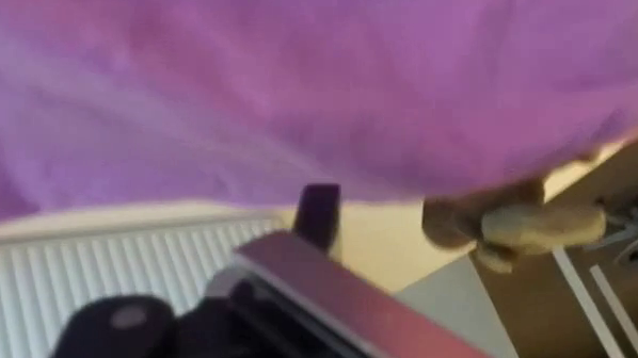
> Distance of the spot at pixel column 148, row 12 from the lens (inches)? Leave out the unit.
8.8
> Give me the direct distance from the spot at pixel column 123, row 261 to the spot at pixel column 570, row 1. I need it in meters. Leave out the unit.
0.219
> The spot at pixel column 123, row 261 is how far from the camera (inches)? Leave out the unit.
14.0
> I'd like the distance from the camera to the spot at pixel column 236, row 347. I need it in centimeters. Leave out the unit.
11.2
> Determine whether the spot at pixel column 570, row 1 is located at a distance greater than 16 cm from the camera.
Yep.
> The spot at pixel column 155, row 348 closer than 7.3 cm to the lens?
Nope.
